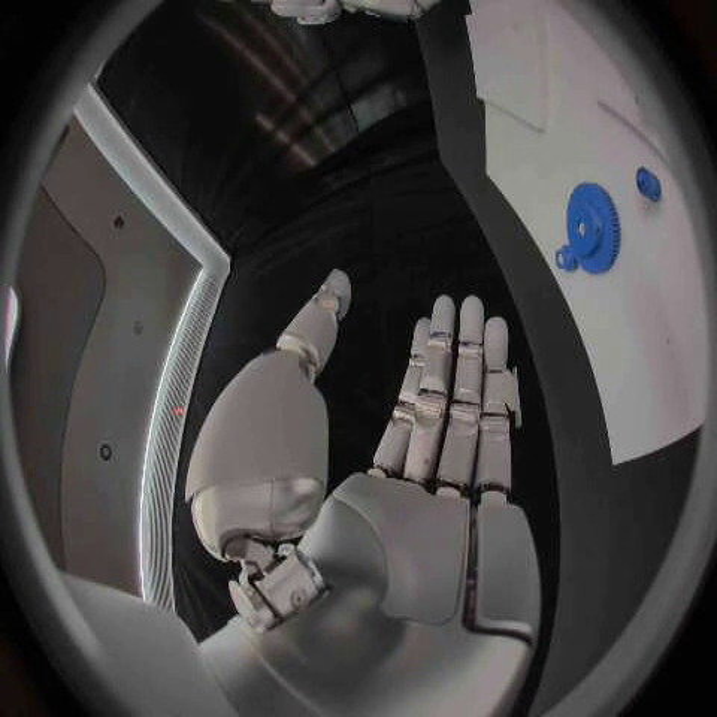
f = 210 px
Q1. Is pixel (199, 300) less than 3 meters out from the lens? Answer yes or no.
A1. yes

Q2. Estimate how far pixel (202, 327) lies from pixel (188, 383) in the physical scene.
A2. about 0.41 meters

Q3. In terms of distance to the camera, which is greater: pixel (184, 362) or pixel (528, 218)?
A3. pixel (184, 362)

